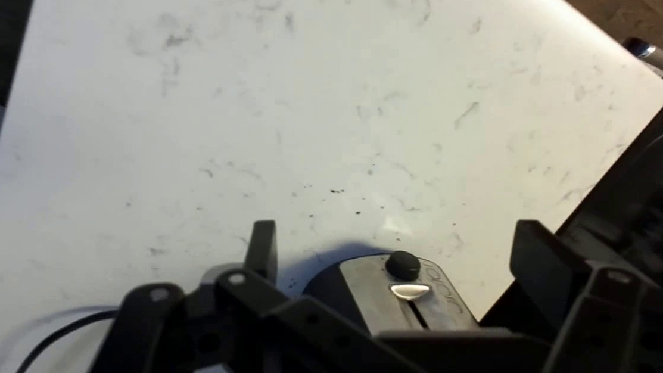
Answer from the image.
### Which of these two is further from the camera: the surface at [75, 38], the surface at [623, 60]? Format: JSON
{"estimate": "surface at [623, 60]"}

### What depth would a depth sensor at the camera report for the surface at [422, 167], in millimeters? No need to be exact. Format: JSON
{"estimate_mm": 377}

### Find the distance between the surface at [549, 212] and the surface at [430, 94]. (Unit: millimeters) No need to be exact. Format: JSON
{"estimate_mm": 200}

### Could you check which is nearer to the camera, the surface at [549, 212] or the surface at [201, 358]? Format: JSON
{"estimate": "surface at [201, 358]"}

